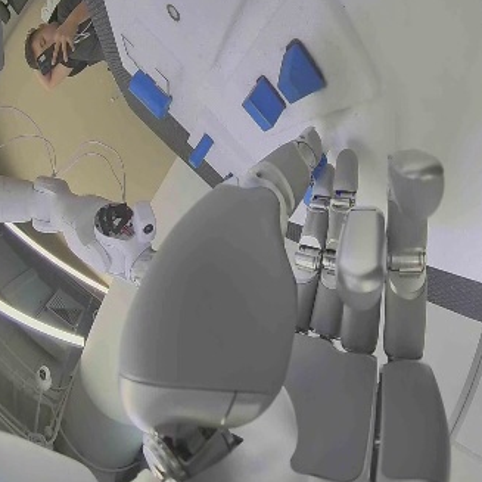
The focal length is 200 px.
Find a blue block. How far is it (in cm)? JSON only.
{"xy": [301, 75], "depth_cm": 8.2}
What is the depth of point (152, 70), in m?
0.168
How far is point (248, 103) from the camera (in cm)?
11.2
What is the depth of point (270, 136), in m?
0.176
